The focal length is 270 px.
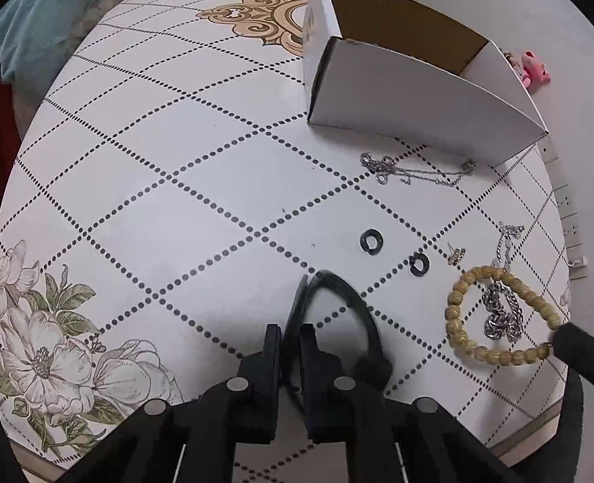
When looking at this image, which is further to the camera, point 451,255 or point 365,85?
point 451,255

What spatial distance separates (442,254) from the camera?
156mm

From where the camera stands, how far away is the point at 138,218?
132 mm

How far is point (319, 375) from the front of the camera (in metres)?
0.08

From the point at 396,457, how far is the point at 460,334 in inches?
4.93

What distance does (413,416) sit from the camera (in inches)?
2.43

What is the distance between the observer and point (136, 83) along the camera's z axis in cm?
15.5

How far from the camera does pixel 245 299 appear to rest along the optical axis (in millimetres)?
131

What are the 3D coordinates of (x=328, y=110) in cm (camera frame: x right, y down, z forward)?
(2.0, -8.2, 15.3)

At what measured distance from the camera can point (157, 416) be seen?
2.22 inches

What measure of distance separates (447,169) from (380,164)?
0.06 meters

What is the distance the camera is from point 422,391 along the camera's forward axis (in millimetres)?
132

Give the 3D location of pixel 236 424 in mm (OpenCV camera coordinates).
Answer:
(-17, 52, 62)

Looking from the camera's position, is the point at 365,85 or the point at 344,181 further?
the point at 344,181

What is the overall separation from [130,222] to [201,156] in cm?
5.6

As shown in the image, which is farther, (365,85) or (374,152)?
(374,152)

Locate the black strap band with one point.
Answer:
(355, 310)
